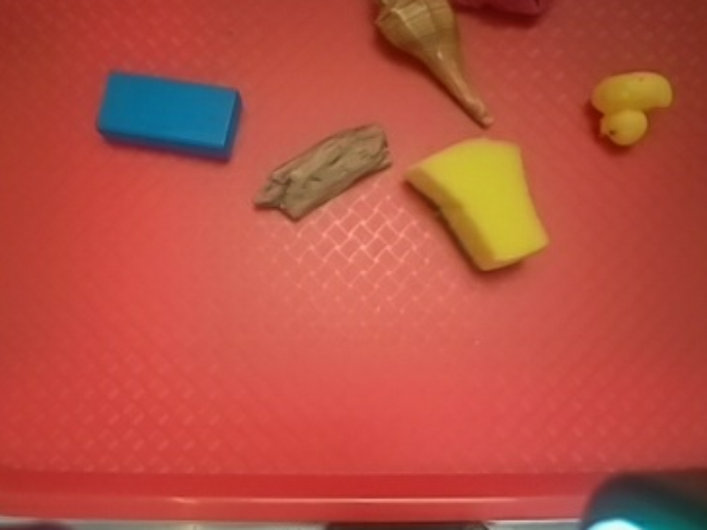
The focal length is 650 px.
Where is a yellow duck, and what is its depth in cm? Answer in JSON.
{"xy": [630, 104], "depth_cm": 27.9}
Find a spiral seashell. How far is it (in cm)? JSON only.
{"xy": [427, 39], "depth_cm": 28.5}
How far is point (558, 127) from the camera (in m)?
0.300
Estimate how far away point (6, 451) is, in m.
0.286
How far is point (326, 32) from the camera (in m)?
0.302
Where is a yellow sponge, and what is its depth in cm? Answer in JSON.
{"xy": [478, 203], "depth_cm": 26.4}
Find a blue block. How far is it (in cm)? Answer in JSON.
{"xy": [166, 115], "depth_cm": 28.5}
